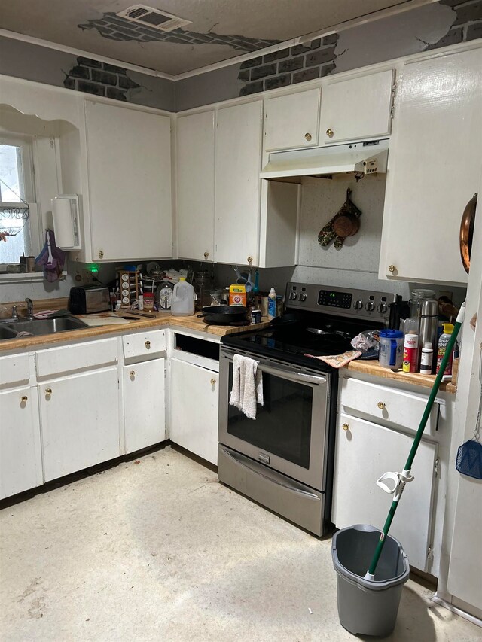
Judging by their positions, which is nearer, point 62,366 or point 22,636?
point 22,636

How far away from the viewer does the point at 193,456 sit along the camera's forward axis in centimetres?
314

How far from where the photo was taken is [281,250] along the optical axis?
117 inches

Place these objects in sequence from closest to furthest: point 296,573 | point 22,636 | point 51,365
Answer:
point 22,636 → point 296,573 → point 51,365

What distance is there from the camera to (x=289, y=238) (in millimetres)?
3010

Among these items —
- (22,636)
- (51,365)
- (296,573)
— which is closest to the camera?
(22,636)

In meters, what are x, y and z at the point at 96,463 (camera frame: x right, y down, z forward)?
(-0.86, 0.84, 2.83)

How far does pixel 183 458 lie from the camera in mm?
3121

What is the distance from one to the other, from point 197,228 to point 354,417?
1.72m

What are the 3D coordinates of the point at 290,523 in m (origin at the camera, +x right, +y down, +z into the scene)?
(0.25, 1.04, 2.47)

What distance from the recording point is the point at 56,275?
10.3 ft

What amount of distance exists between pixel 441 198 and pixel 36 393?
218 cm

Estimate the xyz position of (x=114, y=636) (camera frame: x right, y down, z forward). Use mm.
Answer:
(-470, 1169, 1777)

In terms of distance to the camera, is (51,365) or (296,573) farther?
(51,365)

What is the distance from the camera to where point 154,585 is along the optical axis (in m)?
2.04

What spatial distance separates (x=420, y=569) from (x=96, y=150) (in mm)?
2811

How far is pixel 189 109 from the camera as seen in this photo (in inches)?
126

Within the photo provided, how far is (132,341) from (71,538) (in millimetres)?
1092

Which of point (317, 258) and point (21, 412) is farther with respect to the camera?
point (317, 258)

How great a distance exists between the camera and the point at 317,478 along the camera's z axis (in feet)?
7.45

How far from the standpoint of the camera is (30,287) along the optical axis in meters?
3.07

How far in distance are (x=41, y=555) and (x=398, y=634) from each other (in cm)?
156

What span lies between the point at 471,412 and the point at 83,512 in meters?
1.96
